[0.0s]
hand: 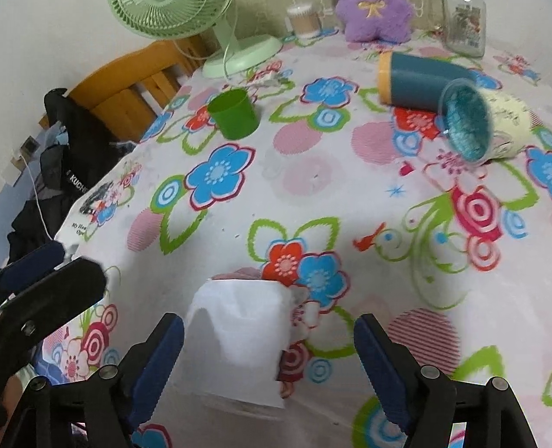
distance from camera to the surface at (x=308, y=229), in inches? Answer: about 8.4 inches
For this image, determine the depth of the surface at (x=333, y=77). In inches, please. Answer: about 13.0 inches
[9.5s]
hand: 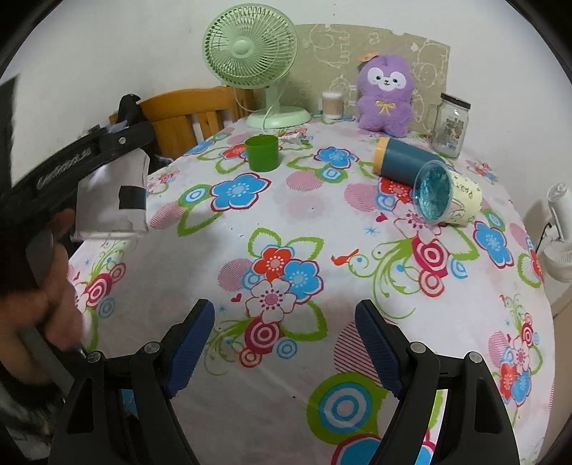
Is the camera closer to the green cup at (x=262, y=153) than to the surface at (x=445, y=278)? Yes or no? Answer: no
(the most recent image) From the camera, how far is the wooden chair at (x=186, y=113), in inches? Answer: about 26.6 inches
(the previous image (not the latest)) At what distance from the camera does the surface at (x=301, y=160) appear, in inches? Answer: about 10.1 inches
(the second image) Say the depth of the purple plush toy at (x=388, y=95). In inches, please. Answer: about 14.4 inches
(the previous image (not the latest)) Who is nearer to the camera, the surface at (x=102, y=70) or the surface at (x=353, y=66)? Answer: the surface at (x=353, y=66)
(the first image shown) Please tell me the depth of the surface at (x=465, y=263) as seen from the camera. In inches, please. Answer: about 6.1 inches
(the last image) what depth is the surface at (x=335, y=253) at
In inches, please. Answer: about 8.3 inches
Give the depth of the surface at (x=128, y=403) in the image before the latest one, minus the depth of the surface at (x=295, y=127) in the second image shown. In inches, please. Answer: -16.6 inches
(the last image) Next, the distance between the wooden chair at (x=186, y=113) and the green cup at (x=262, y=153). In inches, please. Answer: about 24.6 inches
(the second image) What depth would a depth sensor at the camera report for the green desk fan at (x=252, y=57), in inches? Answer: about 12.7 inches
